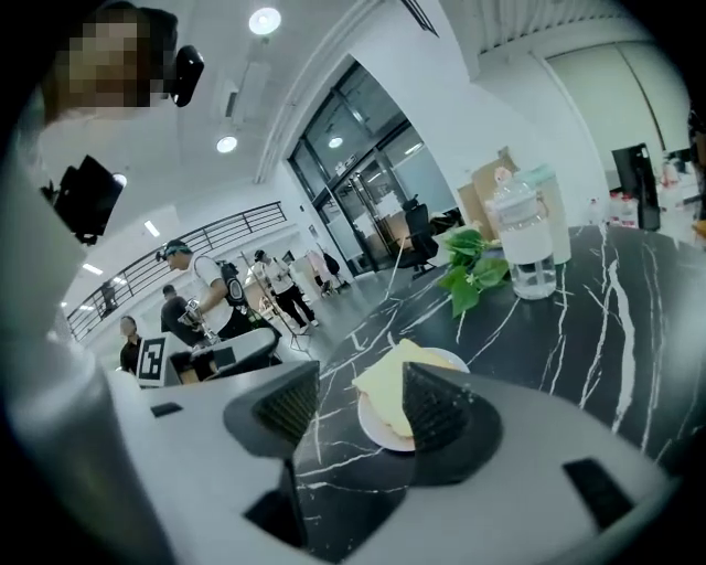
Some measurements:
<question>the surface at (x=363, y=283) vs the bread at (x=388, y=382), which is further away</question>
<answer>The surface at (x=363, y=283).</answer>
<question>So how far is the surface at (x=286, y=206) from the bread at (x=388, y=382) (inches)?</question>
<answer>234.5 inches.</answer>
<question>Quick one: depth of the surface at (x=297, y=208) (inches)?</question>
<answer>185.3 inches.</answer>
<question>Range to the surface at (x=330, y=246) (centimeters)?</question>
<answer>483.0 centimeters.</answer>
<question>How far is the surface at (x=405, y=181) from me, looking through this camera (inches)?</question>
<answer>118.3 inches.</answer>
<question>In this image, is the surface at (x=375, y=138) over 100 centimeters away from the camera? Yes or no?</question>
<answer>Yes.</answer>
